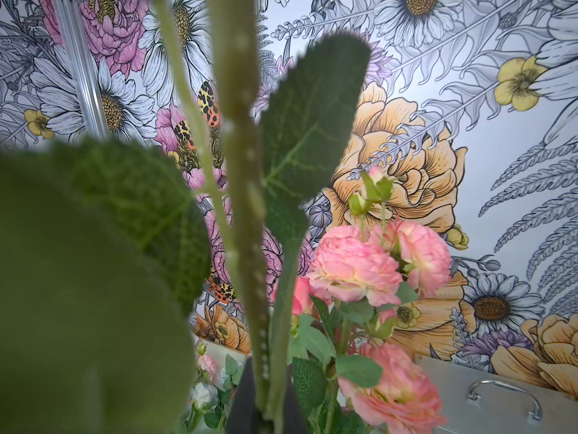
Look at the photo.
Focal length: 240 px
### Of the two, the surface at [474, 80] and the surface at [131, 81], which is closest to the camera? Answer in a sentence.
I'd say the surface at [474, 80].

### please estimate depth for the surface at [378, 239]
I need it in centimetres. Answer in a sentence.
I'd estimate 24.8 cm.

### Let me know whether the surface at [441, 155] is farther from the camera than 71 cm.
no

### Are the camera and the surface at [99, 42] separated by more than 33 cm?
yes

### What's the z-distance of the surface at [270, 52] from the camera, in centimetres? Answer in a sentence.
I'd say 50.5 cm.

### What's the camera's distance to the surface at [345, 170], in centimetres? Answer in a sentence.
I'd say 52.3 cm.

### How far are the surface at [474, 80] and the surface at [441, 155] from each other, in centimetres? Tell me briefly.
Best guess: 10.9 cm.

